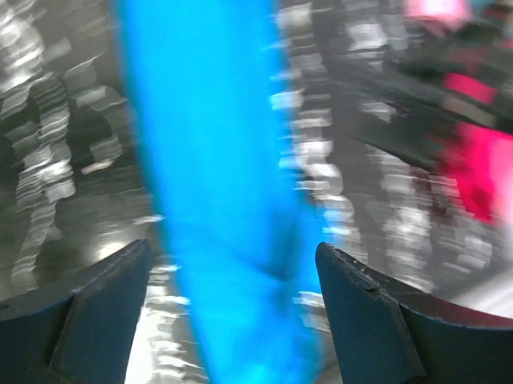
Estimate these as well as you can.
Determine if the end effector, advanced 20 cm along its pointing direction, would still be short of the blue cloth @ (243, 233).
no
